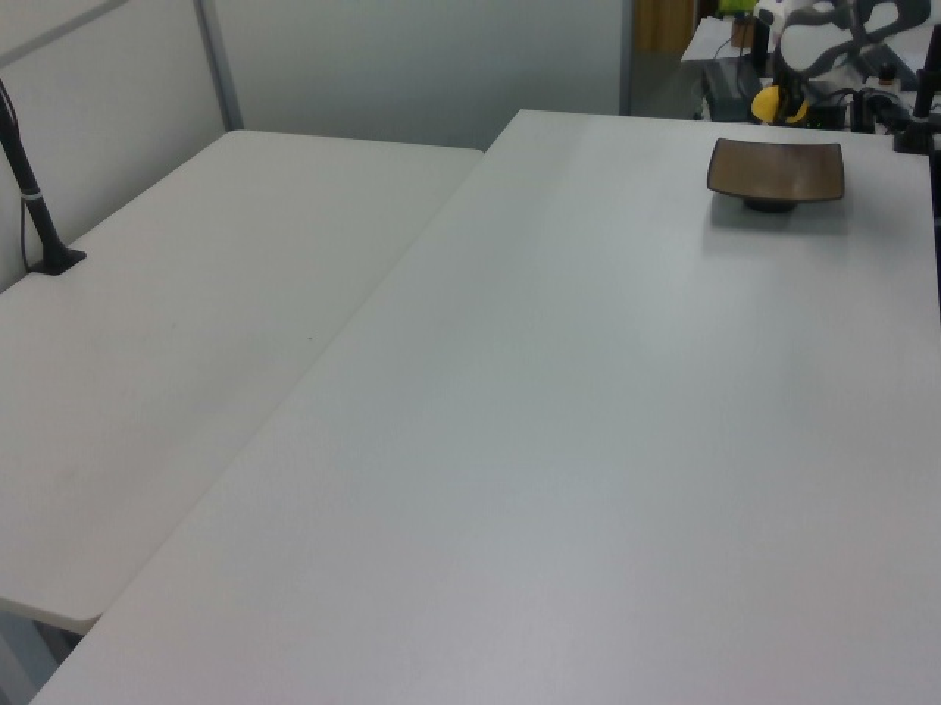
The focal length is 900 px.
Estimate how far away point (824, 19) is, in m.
1.245
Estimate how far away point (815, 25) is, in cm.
126.0
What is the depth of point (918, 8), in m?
1.123
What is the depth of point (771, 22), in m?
1.450
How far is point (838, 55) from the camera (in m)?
1.260
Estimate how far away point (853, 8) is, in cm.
119.7
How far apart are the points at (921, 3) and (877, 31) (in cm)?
7.0
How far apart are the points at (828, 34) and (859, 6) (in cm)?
6.2
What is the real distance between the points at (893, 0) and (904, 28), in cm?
4.1
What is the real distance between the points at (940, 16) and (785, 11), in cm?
32.6
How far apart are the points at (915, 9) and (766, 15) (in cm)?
34.9
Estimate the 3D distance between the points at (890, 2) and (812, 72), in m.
0.170
